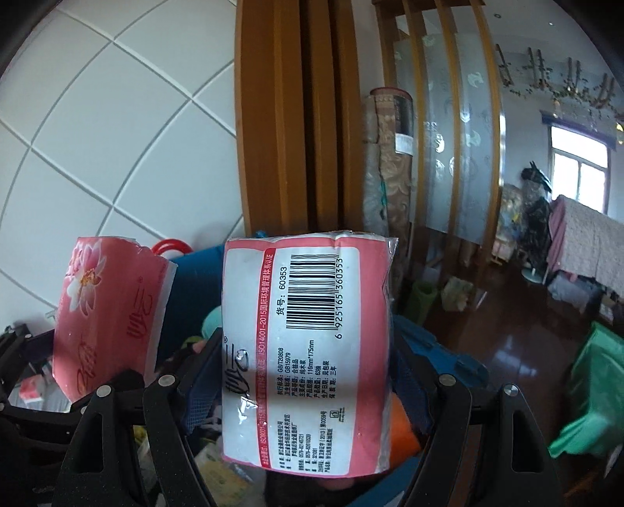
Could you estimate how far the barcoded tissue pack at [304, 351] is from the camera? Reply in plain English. 9 centimeters, roughly.
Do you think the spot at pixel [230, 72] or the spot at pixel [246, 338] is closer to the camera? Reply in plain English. That's the spot at pixel [246, 338].
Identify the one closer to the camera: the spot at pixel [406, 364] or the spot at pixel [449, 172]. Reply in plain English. the spot at pixel [406, 364]
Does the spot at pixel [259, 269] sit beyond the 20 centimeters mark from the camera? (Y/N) N
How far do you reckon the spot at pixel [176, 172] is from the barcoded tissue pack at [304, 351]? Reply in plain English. About 72 centimeters.
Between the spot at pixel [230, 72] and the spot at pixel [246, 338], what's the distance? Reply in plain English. I get 83 centimeters.
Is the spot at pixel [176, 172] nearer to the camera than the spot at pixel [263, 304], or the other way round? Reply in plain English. The spot at pixel [263, 304] is closest.
